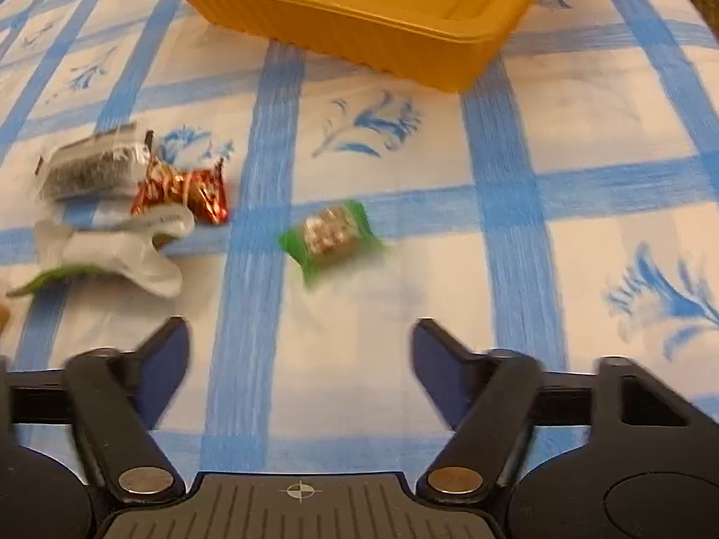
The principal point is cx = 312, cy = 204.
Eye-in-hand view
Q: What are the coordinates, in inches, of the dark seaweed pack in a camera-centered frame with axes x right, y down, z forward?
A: (-4.8, -0.8, 11.4)
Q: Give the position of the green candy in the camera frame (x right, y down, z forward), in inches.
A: (0.5, 0.6, 8.9)
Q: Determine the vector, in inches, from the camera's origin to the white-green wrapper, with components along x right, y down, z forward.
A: (-3.4, 1.0, 9.4)
